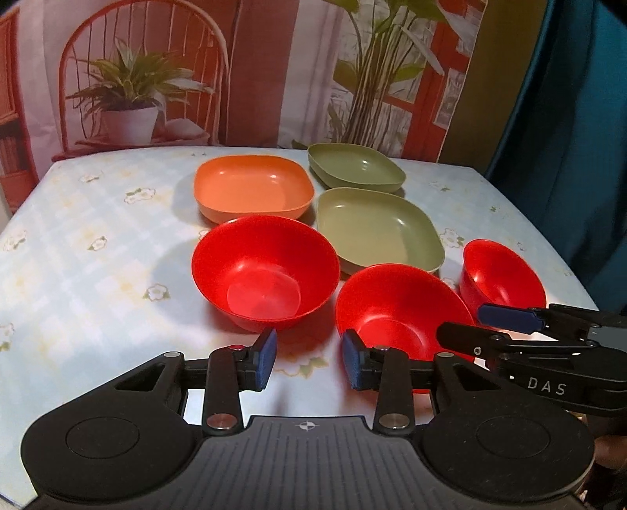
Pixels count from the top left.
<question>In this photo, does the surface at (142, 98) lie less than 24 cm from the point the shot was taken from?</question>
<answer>no</answer>
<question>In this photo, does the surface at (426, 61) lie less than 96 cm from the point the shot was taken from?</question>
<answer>yes</answer>
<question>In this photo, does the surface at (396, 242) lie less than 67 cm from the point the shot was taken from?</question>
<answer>yes</answer>
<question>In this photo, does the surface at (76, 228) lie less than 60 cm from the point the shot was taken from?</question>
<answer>yes</answer>
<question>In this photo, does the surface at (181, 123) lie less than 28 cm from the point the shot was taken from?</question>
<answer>no</answer>
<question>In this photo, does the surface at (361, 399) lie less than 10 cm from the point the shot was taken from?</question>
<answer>no</answer>
